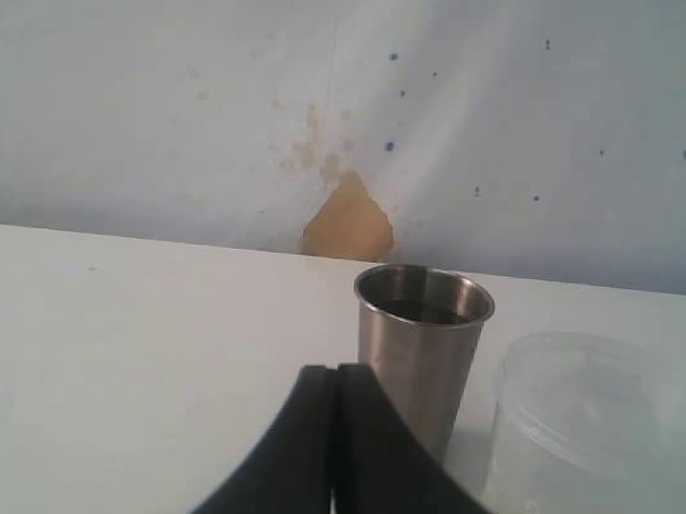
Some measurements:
<question>Am I right that pixel (277, 11) is closer to the camera than pixel (63, 475), or not?</question>
<answer>no</answer>
<question>How far away does pixel (473, 336) sit from the point where this was shot?</question>
<answer>about 14.8 inches</answer>
<question>In the actual world, pixel (277, 11) is how far from pixel (463, 219)?</question>
<answer>about 12.5 inches</answer>
<question>depth check: pixel (489, 27) beyond pixel (673, 402)?</question>
<answer>yes</answer>
